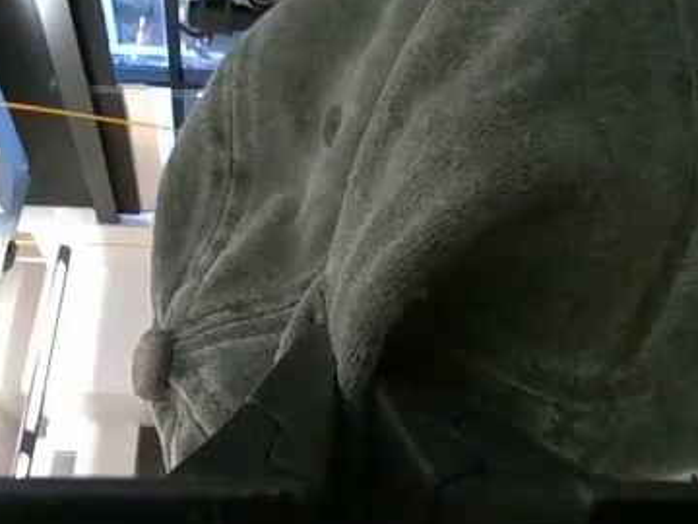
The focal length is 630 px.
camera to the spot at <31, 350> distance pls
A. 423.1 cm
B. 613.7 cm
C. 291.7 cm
A. 423.1 cm
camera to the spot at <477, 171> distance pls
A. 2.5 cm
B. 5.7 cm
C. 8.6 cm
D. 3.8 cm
C. 8.6 cm
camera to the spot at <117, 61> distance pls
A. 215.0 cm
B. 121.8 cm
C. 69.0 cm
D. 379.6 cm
D. 379.6 cm
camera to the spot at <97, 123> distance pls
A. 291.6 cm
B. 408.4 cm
B. 408.4 cm
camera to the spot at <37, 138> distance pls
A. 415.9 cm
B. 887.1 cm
A. 415.9 cm
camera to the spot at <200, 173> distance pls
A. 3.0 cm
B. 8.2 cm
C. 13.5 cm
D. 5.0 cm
C. 13.5 cm
